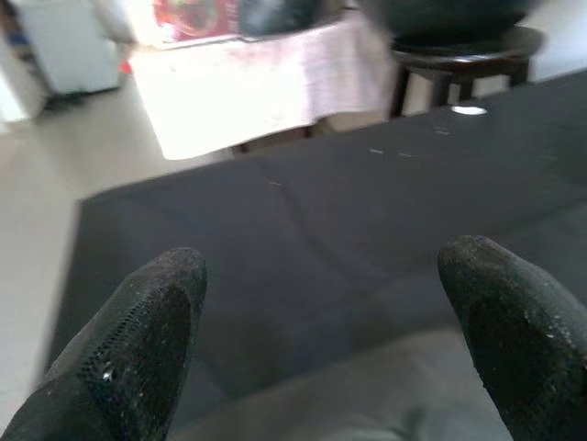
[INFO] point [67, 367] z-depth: 6 cm.
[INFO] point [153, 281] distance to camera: 8 cm.
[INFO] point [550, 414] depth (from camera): 7 cm.
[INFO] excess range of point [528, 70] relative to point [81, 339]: 59 cm.
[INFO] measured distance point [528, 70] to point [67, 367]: 79 cm.
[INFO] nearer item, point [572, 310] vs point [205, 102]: Point [572, 310].
